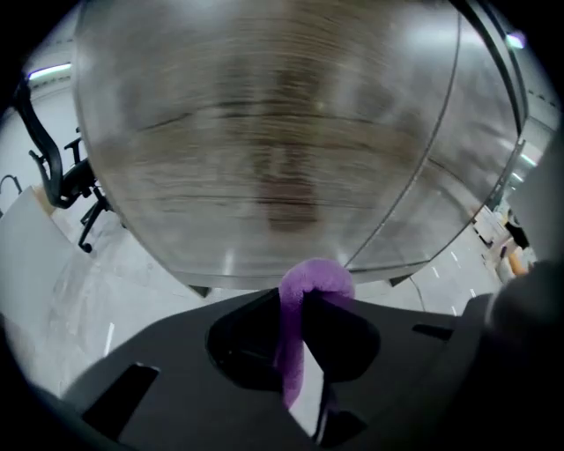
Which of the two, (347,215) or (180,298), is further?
(180,298)

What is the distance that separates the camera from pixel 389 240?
19.0 cm

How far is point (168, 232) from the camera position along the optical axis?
0.144 meters

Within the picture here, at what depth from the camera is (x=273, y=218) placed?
14.2 centimetres

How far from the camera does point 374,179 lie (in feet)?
0.364

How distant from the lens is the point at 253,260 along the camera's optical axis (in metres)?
0.201

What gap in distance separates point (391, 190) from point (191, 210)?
0.709 ft

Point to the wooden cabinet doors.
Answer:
[282, 151]

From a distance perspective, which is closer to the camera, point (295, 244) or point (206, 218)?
point (206, 218)

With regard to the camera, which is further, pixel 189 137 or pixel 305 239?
pixel 305 239

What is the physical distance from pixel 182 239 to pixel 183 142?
0.129 m

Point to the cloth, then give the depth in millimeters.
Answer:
[315,277], 90 millimeters

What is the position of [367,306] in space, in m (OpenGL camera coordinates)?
(0.047, -0.046, -0.062)

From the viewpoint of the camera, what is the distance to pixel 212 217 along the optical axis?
13.3cm

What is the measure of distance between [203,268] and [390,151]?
1.013ft

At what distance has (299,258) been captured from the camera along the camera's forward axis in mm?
204

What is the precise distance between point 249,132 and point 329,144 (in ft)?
0.193

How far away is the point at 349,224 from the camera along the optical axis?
0.155 metres

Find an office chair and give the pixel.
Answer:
(63, 176)

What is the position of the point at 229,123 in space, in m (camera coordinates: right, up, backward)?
(-0.038, 0.070, -0.074)
